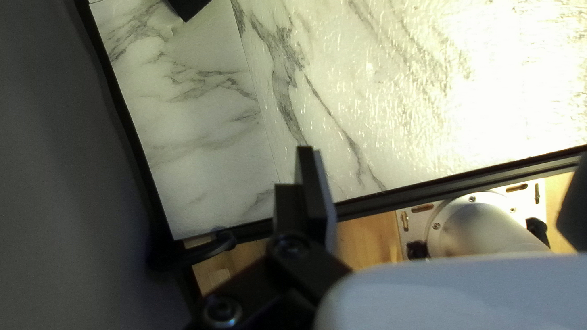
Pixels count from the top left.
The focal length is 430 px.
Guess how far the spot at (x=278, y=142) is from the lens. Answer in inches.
21.5

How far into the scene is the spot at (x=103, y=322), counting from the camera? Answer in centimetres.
42.9

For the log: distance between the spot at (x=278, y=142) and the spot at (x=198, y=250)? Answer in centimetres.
16.9

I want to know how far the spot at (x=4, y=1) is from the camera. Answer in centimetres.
36.9

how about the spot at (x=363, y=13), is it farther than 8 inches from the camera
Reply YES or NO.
YES

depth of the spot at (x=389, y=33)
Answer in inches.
20.1

